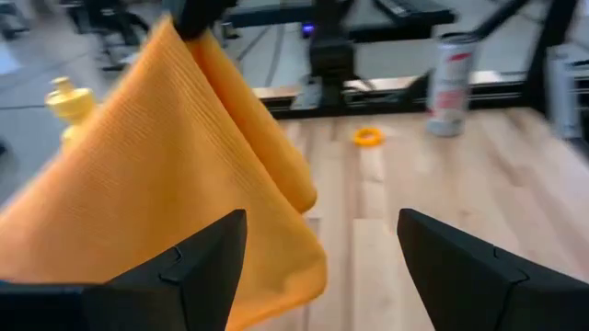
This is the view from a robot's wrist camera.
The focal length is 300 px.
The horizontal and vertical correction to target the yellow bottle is 11 inches left and 0 inches up.
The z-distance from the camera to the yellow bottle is 14 inches.
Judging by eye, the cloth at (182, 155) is 5 inches from the camera.
